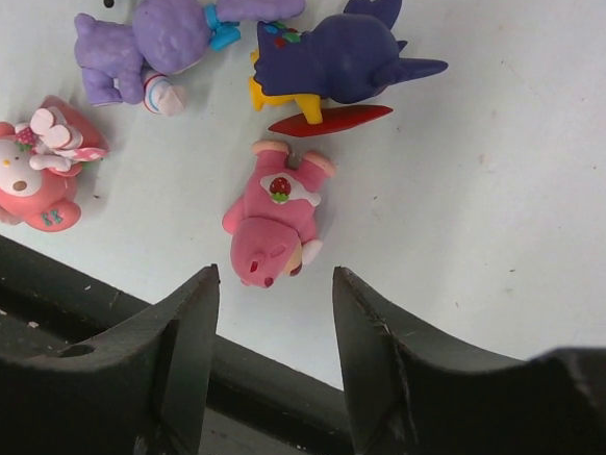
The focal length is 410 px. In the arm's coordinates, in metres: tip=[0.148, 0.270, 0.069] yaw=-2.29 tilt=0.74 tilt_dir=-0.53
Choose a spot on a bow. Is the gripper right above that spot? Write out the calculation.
Bow: pixel (56, 217)
Where the gripper would land: (285, 262)
Offset right in the image: about -0.106 m
Offset up in the image: about 0.018 m
Image right, in the arm's axes = (cos(yaw), sin(yaw)) = (cos(-2.29), sin(-2.29)) = (-0.659, -0.752)
Image up, in the arm's axes = (-sin(yaw), cos(yaw)) = (0.752, -0.659)
Move = offset right * image right + offset up * image up = -0.106 * (-0.659, -0.752) + 0.018 * (0.752, -0.659) = (0.083, 0.068) m
Target = tip + move = (0.148, 0.270) + (0.083, 0.068) = (0.231, 0.338) m
Distance to move = sqrt(0.083^2 + 0.068^2) = 0.107 m
Lined up (within 0.02 m)? 0.107 >= 0.02, so no
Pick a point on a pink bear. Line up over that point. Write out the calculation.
Pink bear: pixel (276, 218)
Where the gripper would land: (285, 262)
Offset right in the image: about -0.005 m
Offset up in the image: about 0.018 m
Image right, in the arm's axes = (cos(yaw), sin(yaw)) = (cos(-2.29), sin(-2.29)) = (-0.659, -0.752)
Image up, in the arm's axes = (-sin(yaw), cos(yaw)) = (0.752, -0.659)
Move = offset right * image right + offset up * image up = -0.005 * (-0.659, -0.752) + 0.018 * (0.752, -0.659) = (0.017, -0.008) m
Target = tip + move = (0.148, 0.270) + (0.017, -0.008) = (0.165, 0.262) m
Distance to move = sqrt(0.017^2 + (-0.008)^2) = 0.019 m
Lined up already (within 0.02 m)? 0.019 < 0.02, so yes
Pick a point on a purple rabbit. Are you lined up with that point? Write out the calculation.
Purple rabbit: pixel (165, 35)
Where the gripper would land: (285, 262)
Offset right in the image: about -0.044 m
Offset up in the image: about 0.089 m
Image right, in the arm's axes = (cos(yaw), sin(yaw)) = (cos(-2.29), sin(-2.29)) = (-0.659, -0.752)
Image up, in the arm's axes = (-sin(yaw), cos(yaw)) = (0.752, -0.659)
Move = offset right * image right + offset up * image up = -0.044 * (-0.659, -0.752) + 0.089 * (0.752, -0.659) = (0.096, -0.026) m
Target = tip + move = (0.148, 0.270) + (0.096, -0.026) = (0.244, 0.244) m
Distance to move = sqrt(0.096^2 + (-0.026)^2) = 0.099 m
Lined up (within 0.02 m)? 0.099 >= 0.02, so no
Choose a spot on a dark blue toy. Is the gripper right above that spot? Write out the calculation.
Dark blue toy: pixel (342, 56)
Where the gripper would land: (285, 262)
Offset right in the image: about 0.022 m
Offset up in the image: about 0.080 m
Image right, in the arm's axes = (cos(yaw), sin(yaw)) = (cos(-2.29), sin(-2.29)) = (-0.659, -0.752)
Image up, in the arm's axes = (-sin(yaw), cos(yaw)) = (0.752, -0.659)
Move = offset right * image right + offset up * image up = 0.022 * (-0.659, -0.752) + 0.080 * (0.752, -0.659) = (0.046, -0.069) m
Target = tip + move = (0.148, 0.270) + (0.046, -0.069) = (0.194, 0.201) m
Distance to move = sqrt(0.046^2 + (-0.069)^2) = 0.083 m
Lined up (within 0.02 m)? 0.083 >= 0.02, so no
